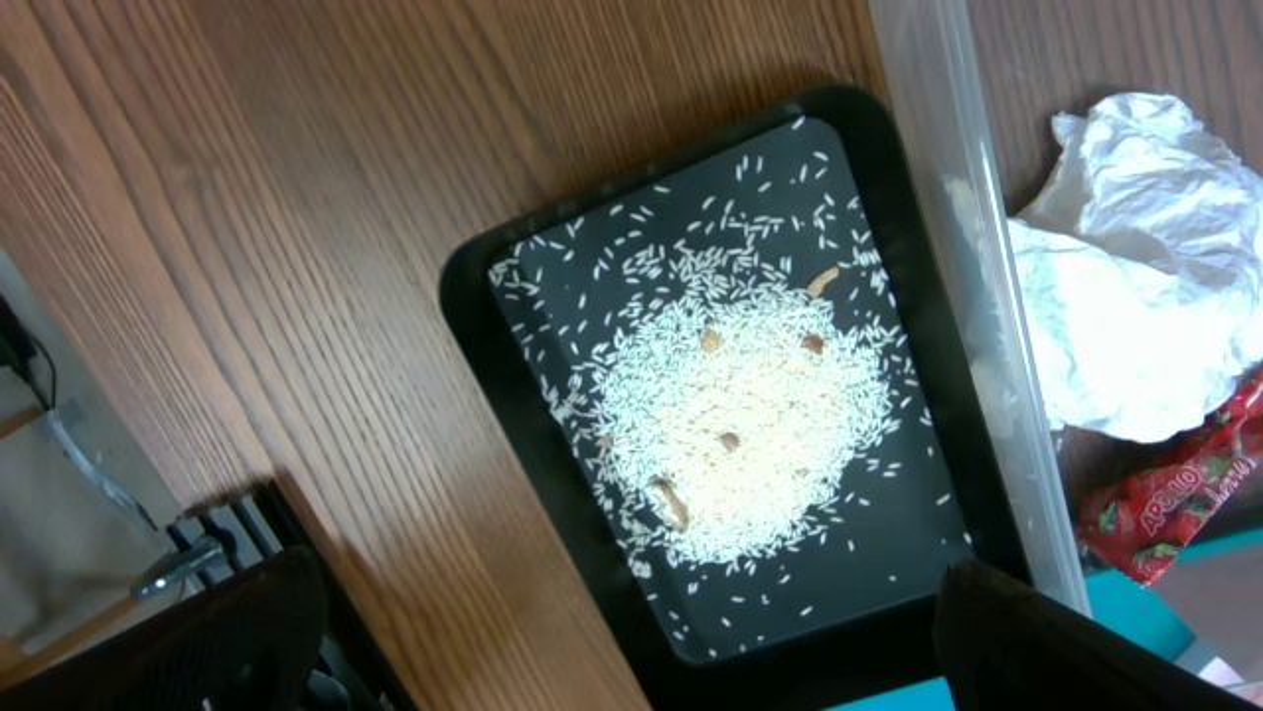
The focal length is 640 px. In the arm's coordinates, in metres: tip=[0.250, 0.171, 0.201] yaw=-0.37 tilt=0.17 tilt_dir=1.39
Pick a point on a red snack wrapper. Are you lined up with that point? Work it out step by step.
Red snack wrapper: pixel (1141, 516)
Where the gripper would land: (651, 293)
Offset right in the picture ≈ 0.218 m
Offset up in the picture ≈ -0.089 m
Picture right, in the arm's axes = (cos(yaw), sin(yaw)) = (cos(-0.37), sin(-0.37)) = (0.932, -0.362)
Picture up, in the arm's axes = (-sin(yaw), cos(yaw)) = (0.362, 0.932)
Move = offset right * picture right + offset up * picture up = 0.218 * (0.932, -0.362) + (-0.089) * (0.362, 0.932) = (0.171, -0.162) m
Target = tip + move = (0.250, 0.171) + (0.171, -0.162) = (0.421, 0.009) m
Length of the move = sqrt(0.171^2 + (-0.162)^2) = 0.236 m
Lined up (within 0.02 m)? 0.236 >= 0.02, so no
